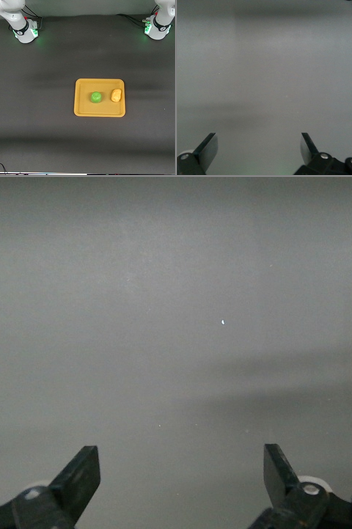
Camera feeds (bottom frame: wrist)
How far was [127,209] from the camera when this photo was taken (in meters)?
0.464

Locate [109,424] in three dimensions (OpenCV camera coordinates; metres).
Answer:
(-0.121, 0.132, 0.534)

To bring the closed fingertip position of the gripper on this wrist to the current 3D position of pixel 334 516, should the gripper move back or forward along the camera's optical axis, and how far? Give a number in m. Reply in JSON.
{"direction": "back", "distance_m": 0.070}

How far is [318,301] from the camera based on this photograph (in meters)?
0.458

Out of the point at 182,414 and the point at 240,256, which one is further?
the point at 182,414

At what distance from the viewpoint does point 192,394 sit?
0.508m

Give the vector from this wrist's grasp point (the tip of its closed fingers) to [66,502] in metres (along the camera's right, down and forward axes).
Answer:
(-0.049, -0.003, -0.044)

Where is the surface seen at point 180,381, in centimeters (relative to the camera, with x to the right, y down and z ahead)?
(0.9, 5.1, 50.6)

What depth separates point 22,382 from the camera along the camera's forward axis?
535 mm

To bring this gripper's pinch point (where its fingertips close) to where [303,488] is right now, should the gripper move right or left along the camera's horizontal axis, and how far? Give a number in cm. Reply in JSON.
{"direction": "right", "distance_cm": 4.5}

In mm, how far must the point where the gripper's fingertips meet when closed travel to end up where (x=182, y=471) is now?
406

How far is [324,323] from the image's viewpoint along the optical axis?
1.518ft

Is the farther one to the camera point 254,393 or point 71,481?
point 254,393

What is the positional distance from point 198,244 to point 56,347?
302 mm

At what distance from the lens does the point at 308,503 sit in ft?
0.308

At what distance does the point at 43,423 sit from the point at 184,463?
27.3 cm

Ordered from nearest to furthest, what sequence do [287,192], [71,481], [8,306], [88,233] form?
[71,481] → [287,192] → [88,233] → [8,306]

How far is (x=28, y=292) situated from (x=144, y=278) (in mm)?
200

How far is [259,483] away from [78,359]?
0.407m

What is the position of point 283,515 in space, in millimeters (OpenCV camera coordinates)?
(32, 49, 82)

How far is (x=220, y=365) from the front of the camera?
1.619ft

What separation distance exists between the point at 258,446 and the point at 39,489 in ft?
1.527

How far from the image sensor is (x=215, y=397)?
1.656 feet

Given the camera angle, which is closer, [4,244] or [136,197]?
[136,197]

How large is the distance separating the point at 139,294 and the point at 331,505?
1.427ft

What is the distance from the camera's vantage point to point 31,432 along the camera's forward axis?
21.71 inches

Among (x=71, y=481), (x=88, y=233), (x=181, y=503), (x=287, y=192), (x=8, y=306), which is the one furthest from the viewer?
(x=181, y=503)
